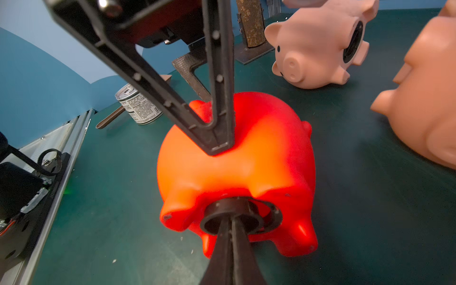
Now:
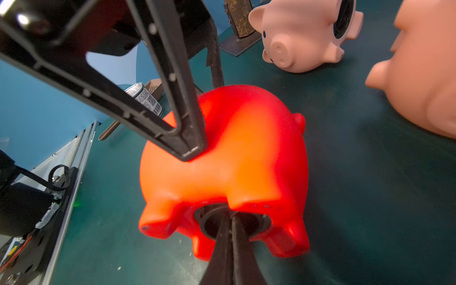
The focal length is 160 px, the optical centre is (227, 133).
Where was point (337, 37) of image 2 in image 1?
[345, 61]
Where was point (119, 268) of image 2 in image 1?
[114, 261]
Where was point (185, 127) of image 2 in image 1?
[219, 123]
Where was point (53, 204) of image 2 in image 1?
[42, 188]
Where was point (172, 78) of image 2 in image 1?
[219, 79]
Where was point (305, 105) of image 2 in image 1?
[310, 119]
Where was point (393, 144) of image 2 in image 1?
[391, 166]
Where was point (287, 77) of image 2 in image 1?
[294, 91]
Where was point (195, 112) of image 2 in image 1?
[231, 111]
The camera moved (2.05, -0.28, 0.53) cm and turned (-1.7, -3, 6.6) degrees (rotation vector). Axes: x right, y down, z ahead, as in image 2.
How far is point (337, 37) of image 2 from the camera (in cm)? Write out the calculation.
In image 1: (345, 61)
Lens distortion: small, but non-square pixels can throw off triangulation
Estimated depth ~ 19.6 cm
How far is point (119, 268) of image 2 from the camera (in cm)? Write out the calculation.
In image 1: (114, 261)
Lens distortion: small, but non-square pixels can throw off triangulation
Estimated depth ~ 16.7 cm
